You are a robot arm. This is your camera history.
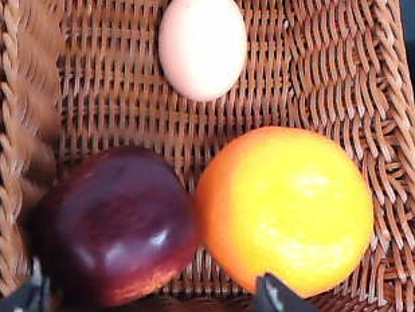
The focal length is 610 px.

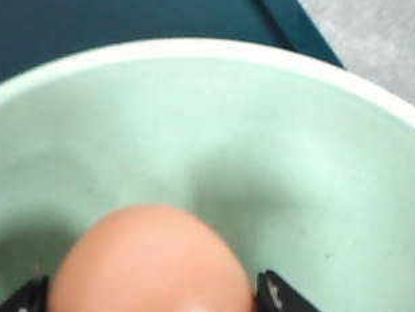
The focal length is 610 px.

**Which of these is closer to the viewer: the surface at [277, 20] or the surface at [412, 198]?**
the surface at [412, 198]

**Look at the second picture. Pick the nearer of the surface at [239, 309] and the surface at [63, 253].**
the surface at [239, 309]

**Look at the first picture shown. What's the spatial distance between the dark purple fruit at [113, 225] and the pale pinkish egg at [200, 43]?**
105 mm

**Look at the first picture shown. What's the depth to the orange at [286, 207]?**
252 mm

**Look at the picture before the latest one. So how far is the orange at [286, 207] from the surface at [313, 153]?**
28 mm

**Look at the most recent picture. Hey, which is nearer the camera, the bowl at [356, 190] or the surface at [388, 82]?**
the bowl at [356, 190]

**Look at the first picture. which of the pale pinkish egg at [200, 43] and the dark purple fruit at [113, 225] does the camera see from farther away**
the pale pinkish egg

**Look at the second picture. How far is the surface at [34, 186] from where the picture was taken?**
127 mm

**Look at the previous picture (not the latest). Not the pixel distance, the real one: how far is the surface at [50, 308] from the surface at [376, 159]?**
166 mm

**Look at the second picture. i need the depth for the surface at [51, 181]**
129 mm

